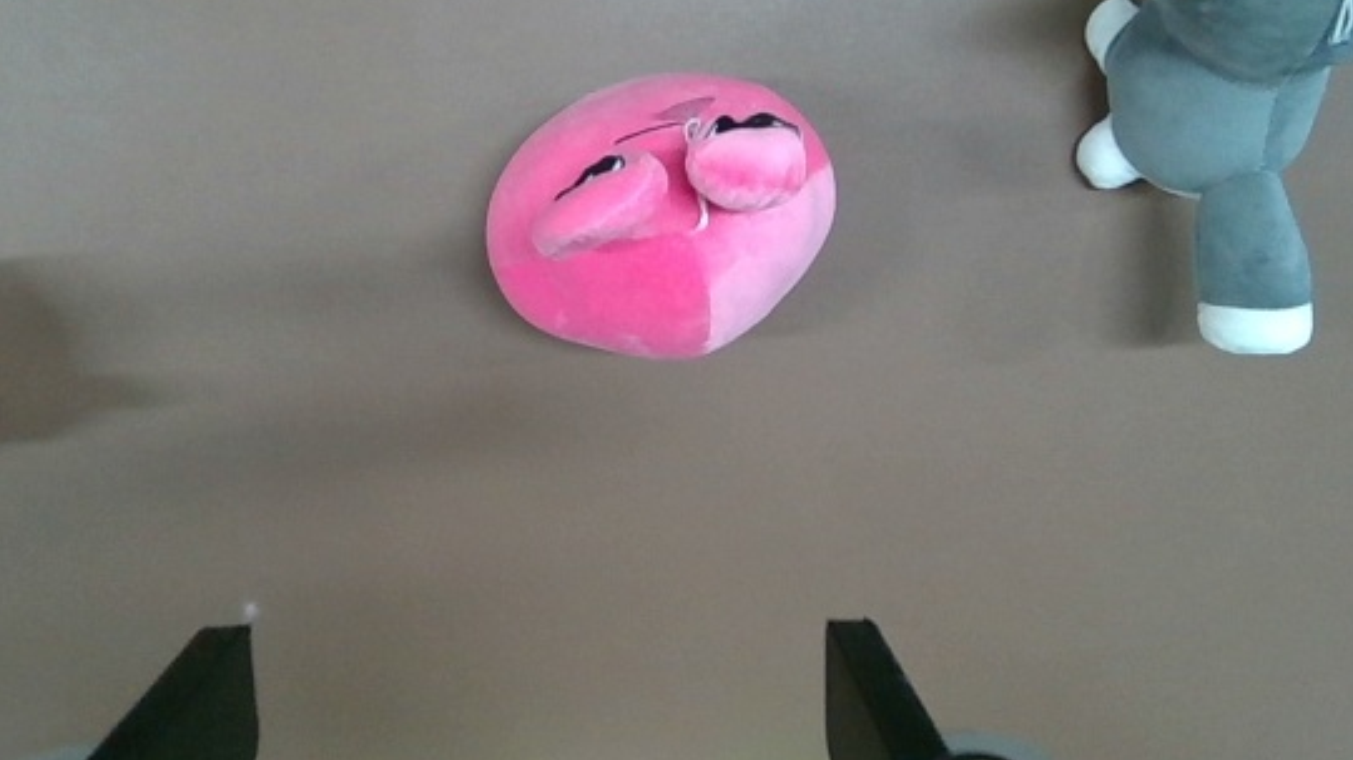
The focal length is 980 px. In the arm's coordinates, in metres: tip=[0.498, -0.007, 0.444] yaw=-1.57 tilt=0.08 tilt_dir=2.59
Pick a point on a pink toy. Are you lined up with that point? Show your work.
Pink toy: at (663, 209)
Going straight down, the gripper lands at: (605, 290)
Error right in the image ~ 0.028 m
Error up in the image ~ 0.042 m
Image right, in the arm's axes = (cos(yaw), sin(yaw)) = (cos(-1.57), sin(-1.57)) = (0.001, -1.000)
Image up, in the arm's axes = (-sin(yaw), cos(yaw)) = (1.000, 0.001)
Move = error right * image right + error up * image up = 0.028 * (0.001, -1.000) + 0.042 * (1.000, 0.001) = (0.042, -0.028) m
Target = tip + move = (0.498, -0.007) + (0.042, -0.028) = (0.540, -0.035) m
Distance to move = sqrt(0.042**2 + (-0.028)**2) = 0.050 m
Lined up (within 0.02 m)? 0.050 >= 0.02, so no
